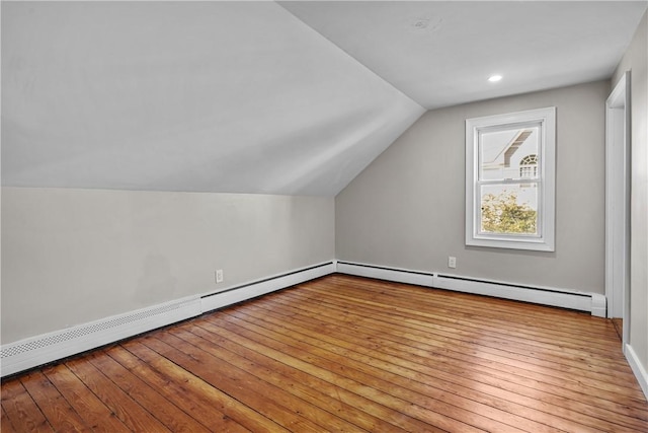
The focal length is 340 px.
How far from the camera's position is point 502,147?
3.80 meters

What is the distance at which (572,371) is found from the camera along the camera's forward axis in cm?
218

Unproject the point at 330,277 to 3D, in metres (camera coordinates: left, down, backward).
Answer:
(-0.10, 0.88, -4.93)

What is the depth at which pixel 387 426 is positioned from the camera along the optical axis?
167cm

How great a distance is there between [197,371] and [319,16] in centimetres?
235

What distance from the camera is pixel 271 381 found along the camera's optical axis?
2.09 meters

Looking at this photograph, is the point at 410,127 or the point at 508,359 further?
the point at 410,127

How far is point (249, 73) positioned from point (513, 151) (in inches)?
117

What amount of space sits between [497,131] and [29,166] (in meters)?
4.18

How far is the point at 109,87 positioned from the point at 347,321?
2507 millimetres

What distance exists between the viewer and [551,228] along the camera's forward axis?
3449 mm

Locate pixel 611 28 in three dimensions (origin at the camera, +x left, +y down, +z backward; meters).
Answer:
(-1.89, -1.23, -2.24)

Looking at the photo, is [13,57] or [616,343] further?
[616,343]

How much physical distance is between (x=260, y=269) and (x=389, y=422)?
8.39 feet

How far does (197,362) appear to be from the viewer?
2338 mm

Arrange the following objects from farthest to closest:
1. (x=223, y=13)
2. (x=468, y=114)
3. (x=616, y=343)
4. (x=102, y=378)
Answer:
1. (x=468, y=114)
2. (x=616, y=343)
3. (x=102, y=378)
4. (x=223, y=13)

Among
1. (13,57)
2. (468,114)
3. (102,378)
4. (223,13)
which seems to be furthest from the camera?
(468,114)

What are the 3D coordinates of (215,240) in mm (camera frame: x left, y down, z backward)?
(1109, 248, -3467)

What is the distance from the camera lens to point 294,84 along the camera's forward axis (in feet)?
8.39

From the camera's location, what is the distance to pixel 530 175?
363 centimetres

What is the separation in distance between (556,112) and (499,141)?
58 cm

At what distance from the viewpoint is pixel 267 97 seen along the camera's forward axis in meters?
2.55

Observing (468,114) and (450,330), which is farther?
(468,114)
